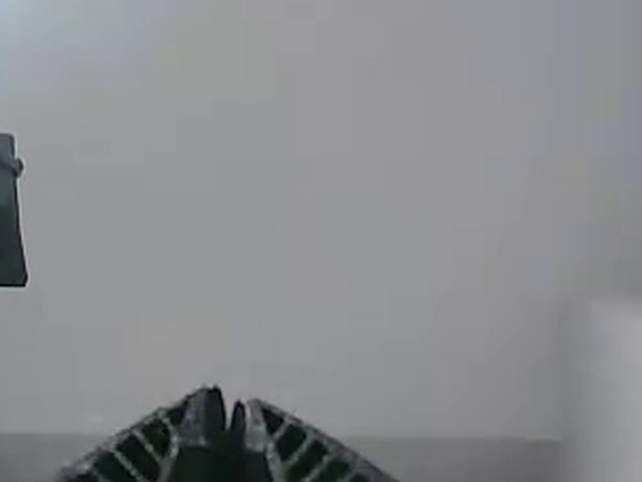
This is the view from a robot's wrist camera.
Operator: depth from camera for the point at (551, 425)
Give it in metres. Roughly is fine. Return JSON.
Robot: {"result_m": 1.18}
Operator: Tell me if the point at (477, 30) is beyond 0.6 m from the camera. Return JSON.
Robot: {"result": true}
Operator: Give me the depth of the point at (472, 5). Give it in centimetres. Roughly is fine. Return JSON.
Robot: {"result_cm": 110}
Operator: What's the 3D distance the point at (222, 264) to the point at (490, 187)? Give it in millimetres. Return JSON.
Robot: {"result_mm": 330}
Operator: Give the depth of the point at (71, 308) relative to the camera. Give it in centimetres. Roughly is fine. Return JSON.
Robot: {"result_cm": 114}
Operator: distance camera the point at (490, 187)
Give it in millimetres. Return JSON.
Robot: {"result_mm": 1134}
